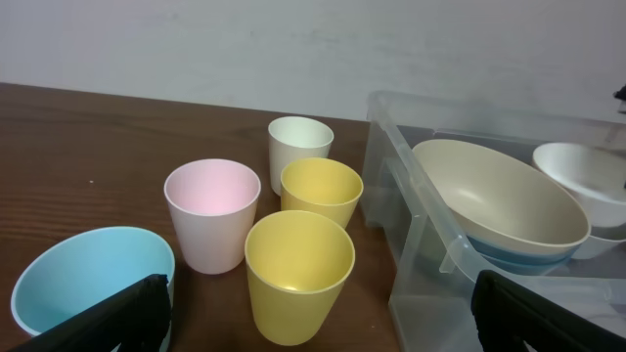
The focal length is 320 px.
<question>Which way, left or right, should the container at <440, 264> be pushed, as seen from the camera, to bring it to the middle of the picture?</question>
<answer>left</answer>
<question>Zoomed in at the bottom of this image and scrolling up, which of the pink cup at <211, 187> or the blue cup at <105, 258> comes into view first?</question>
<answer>the blue cup</answer>
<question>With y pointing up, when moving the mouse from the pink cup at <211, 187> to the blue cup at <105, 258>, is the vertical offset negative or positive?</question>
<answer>negative</answer>
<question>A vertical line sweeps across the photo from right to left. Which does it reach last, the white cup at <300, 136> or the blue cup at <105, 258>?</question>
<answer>the blue cup</answer>
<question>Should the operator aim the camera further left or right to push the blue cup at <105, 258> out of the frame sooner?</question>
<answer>right</answer>
